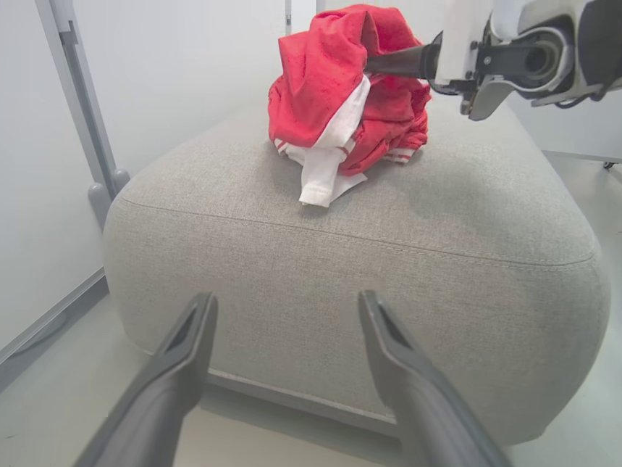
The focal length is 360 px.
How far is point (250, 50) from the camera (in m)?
1.145
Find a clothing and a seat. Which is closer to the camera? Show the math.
Clothing: at (337, 79), depth ≈ 29.0 cm
Seat: at (337, 288), depth ≈ 33.0 cm
Comparison: 29.0 < 33.0
Closer to the camera: clothing
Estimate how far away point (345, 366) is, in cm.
37.2
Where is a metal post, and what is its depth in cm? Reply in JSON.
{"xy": [82, 109], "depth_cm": 62.1}
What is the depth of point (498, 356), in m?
0.309
